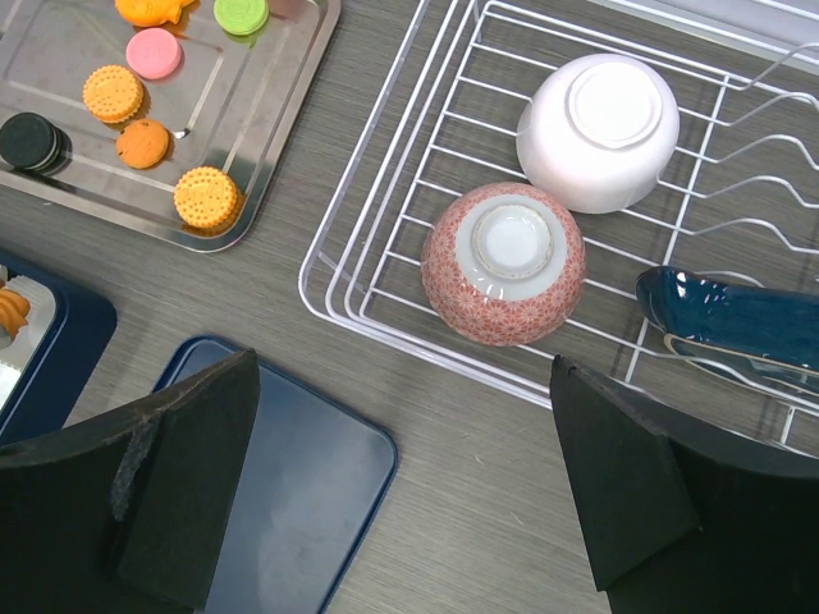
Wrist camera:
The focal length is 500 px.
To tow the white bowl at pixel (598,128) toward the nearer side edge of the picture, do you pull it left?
no
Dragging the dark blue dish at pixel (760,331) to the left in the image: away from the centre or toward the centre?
toward the centre
